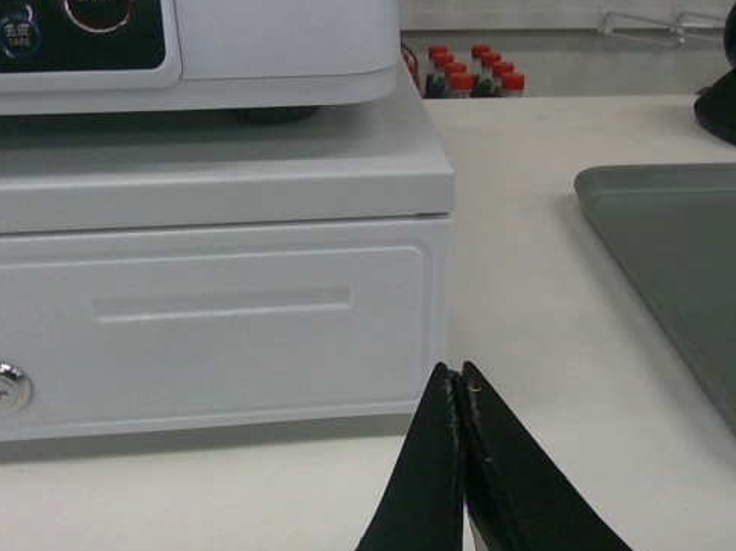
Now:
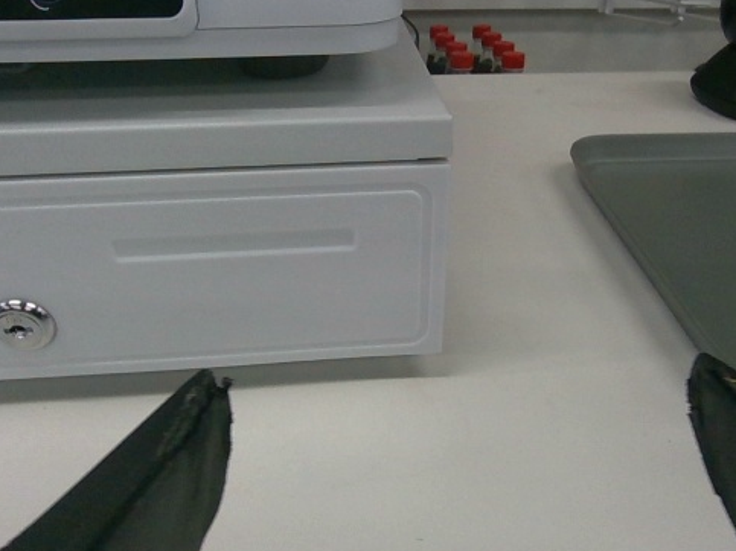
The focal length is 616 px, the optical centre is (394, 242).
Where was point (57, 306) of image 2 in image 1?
[33, 368]
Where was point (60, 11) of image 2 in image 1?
[34, 63]
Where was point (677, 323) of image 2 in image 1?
[689, 372]
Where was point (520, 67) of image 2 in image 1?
[520, 89]
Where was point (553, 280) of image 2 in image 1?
[559, 324]
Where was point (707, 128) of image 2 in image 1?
[713, 157]
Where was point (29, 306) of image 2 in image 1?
[4, 368]
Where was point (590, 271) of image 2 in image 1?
[596, 314]
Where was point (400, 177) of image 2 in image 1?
[398, 232]
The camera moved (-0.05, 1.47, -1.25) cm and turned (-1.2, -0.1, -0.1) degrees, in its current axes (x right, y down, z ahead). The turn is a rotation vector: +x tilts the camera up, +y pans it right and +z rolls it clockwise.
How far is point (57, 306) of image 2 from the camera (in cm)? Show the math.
Match in image 1: (33, 368)
Lens distortion: small
With the camera's turn undone = (33, 368) rotated by (1.2, 0.1, 0.1) degrees = (36, 354)
Parallax in y = 354 - 306 = 48 px
Pixels from centre = 354 - 242 = 112 px
Depth = (focal length * move down - pixels from centre * move ahead) / parallax = (616 * 1.47 - 112 * (-1.25)) / 48 = (905.52 - (-140)) / 48 = 1045.52 / 48 = 21.8 cm
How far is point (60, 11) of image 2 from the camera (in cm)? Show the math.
Match in image 1: (34, 63)
Lens distortion: small
With the camera's turn undone = (34, 63) rotated by (1.2, 0.1, 0.1) degrees = (33, 48)
Parallax in y = 48 - 11 = 37 px
Pixels from centre = 48 - 242 = -194 px
Depth = (focal length * move down - pixels from centre * move ahead) / parallax = (616 * 1.47 - (-194) * (-1.25)) / 37 = (905.52 - 242.5) / 37 = 663.02 / 37 = 17.9 cm
